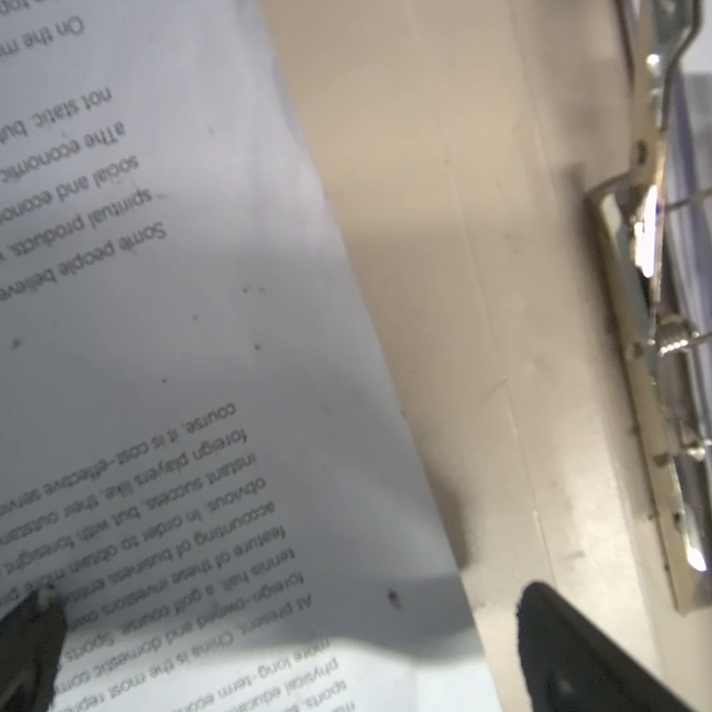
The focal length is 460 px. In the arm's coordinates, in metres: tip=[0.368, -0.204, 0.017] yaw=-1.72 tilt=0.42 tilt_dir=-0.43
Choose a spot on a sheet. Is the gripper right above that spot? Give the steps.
Sheet: at (9, 357)
Where the gripper would land: (283, 597)
Error right in the image ≈ -0.054 m
Error up in the image ≈ 0.050 m
Image right, in the arm's axes = (cos(yaw), sin(yaw)) = (cos(-1.72), sin(-1.72)) = (-0.149, -0.989)
Image up, in the arm's axes = (-sin(yaw), cos(yaw)) = (0.989, -0.149)
Move = error right × image right + error up × image up = -0.054 × (-0.149, -0.989) + 0.050 × (0.989, -0.149) = (0.057, 0.046) m
New position = tip + move = (0.368, -0.204) + (0.057, 0.046) = (0.425, -0.158) m
Distance to move = √(0.057² + 0.046²) = 0.073 m
Lined up (within 0.02 m)? 0.073 ≥ 0.02, so no
